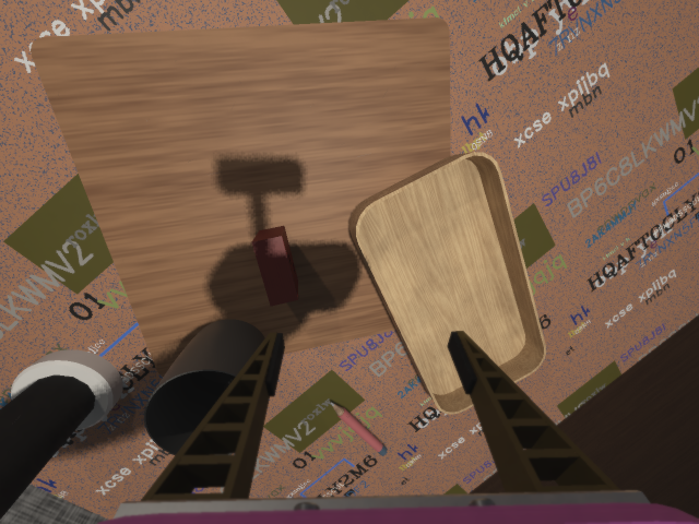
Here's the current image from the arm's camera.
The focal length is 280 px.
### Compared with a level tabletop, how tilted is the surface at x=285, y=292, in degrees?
0

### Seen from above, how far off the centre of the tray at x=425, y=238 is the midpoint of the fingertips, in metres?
0.182

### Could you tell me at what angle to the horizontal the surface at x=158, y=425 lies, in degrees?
90

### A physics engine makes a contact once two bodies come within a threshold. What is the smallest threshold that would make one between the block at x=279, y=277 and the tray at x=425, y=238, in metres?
0.070

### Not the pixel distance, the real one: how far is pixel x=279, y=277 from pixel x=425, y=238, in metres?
0.179

